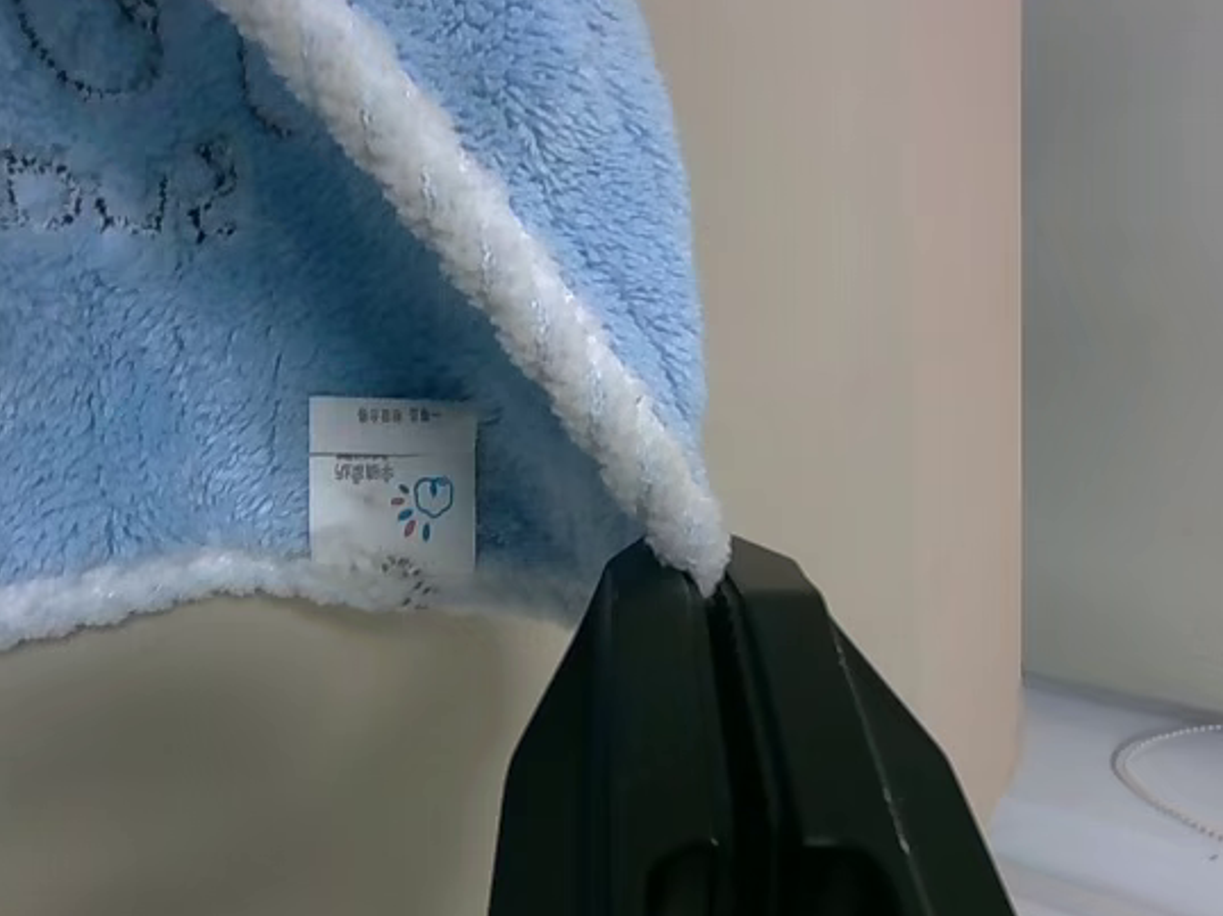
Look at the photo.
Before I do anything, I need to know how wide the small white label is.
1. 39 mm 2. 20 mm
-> 2. 20 mm
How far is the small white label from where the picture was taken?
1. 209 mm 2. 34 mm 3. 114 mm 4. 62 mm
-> 3. 114 mm
